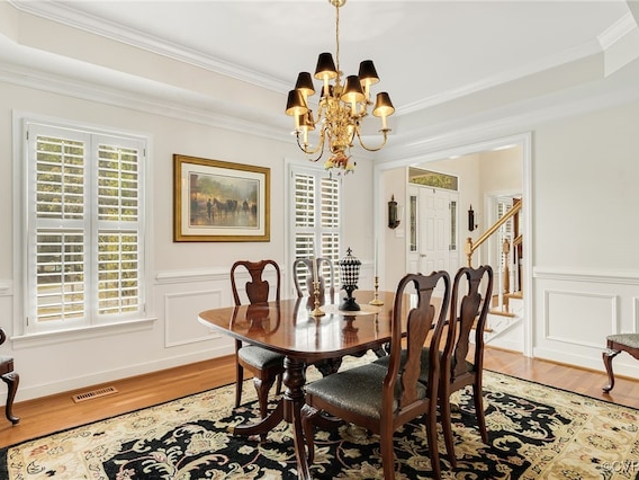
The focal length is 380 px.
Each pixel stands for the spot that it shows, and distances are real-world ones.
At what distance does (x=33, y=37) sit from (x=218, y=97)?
1410 millimetres

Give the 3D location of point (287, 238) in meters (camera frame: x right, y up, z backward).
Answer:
(-0.39, 0.02, -4.60)

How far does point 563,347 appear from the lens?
3.78 meters

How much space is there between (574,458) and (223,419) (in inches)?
82.4

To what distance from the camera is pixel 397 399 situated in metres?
1.75

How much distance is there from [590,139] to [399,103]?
1.97 metres

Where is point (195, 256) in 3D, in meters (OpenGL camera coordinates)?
(-1.27, -0.17, -3.83)

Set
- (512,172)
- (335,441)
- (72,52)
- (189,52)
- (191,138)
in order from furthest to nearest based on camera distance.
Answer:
(512,172)
(191,138)
(189,52)
(72,52)
(335,441)

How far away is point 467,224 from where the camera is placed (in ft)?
24.1

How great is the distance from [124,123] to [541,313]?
4.46 metres

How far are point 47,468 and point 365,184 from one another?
15.2ft

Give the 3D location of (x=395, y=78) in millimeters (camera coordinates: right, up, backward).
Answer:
(768, 1639, -3852)

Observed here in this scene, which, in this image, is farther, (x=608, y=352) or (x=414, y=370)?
(x=608, y=352)

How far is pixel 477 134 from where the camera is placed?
4364 mm

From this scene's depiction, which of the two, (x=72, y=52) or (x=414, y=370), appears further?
(x=72, y=52)

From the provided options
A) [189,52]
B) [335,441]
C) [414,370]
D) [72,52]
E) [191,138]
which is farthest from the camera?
[191,138]

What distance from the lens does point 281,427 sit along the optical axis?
243 cm

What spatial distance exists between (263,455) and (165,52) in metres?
3.13

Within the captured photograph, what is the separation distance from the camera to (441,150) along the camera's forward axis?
4768 mm

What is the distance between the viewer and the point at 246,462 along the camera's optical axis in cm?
204

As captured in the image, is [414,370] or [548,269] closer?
[414,370]

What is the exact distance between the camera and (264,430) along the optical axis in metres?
2.26

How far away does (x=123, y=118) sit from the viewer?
11.0ft
